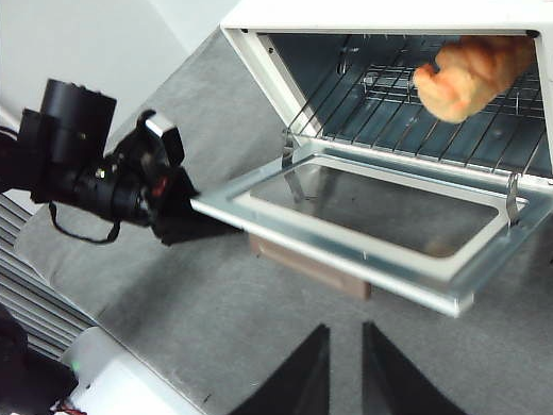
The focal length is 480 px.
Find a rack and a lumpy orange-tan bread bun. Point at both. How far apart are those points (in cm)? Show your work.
Rack: pixel (369, 108), depth ≈ 55.1 cm
Lumpy orange-tan bread bun: pixel (480, 66), depth ≈ 33.1 cm
Offset across the image ≈ 6.9 cm
Depth offset = 55.1 - 33.1 = 22.0 cm
Distance = √(offset across the image² + depth offset²) = √(6.9² + 22.0²) = 23.1 cm
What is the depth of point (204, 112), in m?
0.776
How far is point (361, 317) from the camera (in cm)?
43.7
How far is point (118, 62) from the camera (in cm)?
148.8
